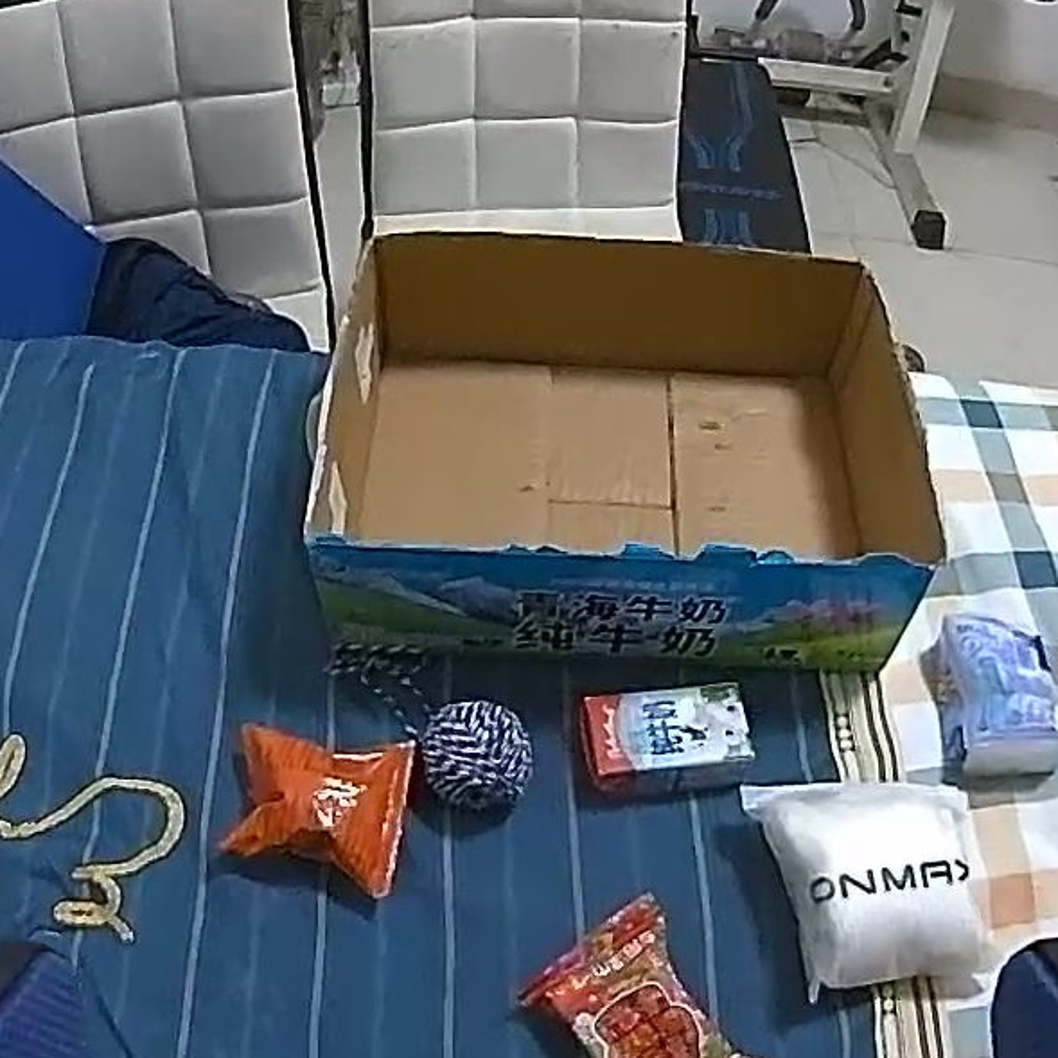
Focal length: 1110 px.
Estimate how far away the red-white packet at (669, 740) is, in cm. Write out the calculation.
Actual size: about 8.1 cm
Edge pixels: (578, 746), (750, 735)
Size in the image = sqrt((750 - 578)^2 + (746 - 735)^2) = 172 px
Depth = focal length * actual size / size in the image = 1110 * 8.1 / 172 = 52.3 cm
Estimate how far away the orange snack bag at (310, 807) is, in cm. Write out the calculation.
Actual size: about 6.9 cm
Edge pixels: (246, 796), (402, 823)
Size in the image = sqrt((402 - 246)^2 + (823 - 796)^2) = 158 px
Depth = focal length * actual size / size in the image = 1110 * 6.9 / 158 = 48.5 cm
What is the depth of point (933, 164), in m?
2.297
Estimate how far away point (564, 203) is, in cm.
137.7
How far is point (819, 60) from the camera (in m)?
2.216
